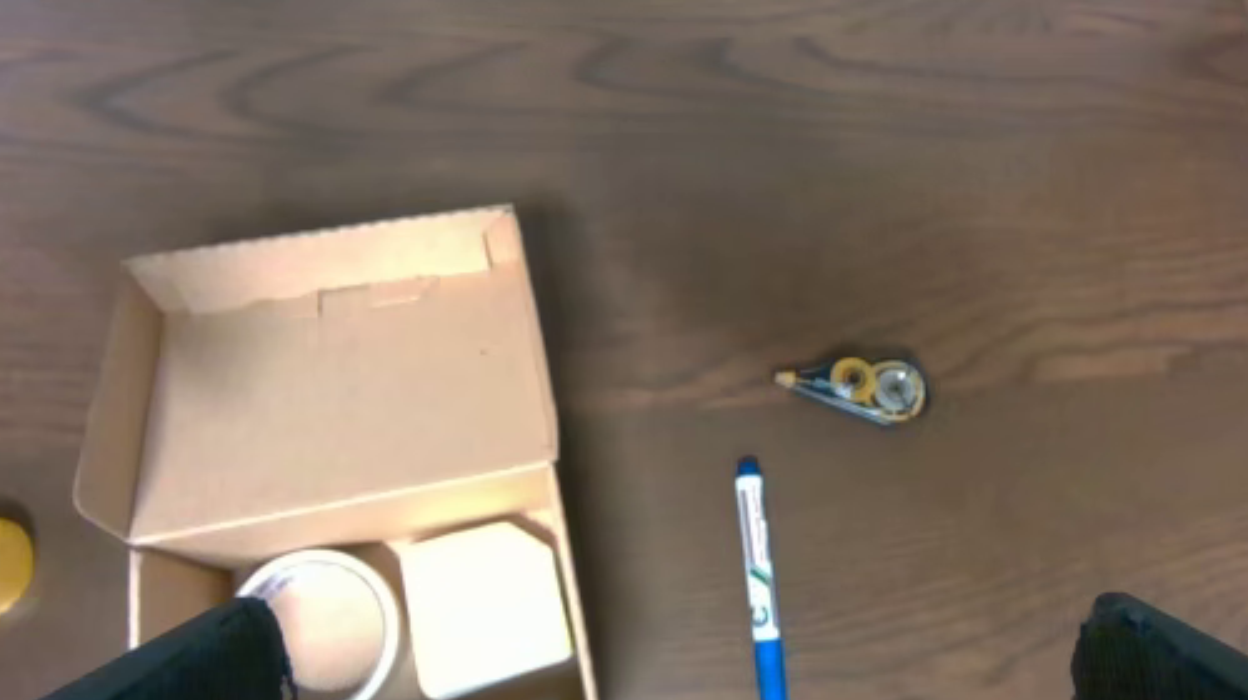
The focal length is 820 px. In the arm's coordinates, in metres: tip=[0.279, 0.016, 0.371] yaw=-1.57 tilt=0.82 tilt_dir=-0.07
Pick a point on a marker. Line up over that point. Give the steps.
Marker: pixel (749, 478)
Going straight down, the gripper lands at: (619, 686)
Offset right in the image ≈ 0.073 m
Offset up in the image ≈ 0.115 m
Image right, in the arm's axes = (cos(yaw), sin(yaw)) = (cos(-1.57), sin(-1.57)) = (0.001, -1.000)
Image up, in the arm's axes = (-sin(yaw), cos(yaw)) = (1.000, 0.001)
Move = offset right × image right + offset up × image up = 0.073 × (0.001, -1.000) + 0.115 × (1.000, 0.001) = (0.115, -0.073) m
Goal = tip + move = (0.279, 0.016) + (0.115, -0.073) = (0.394, -0.057) m
Distance to move = √(0.115² + (-0.073)²) = 0.136 m
Lined up to begin with (within 0.02 m)? 0.136 ≥ 0.02, so no
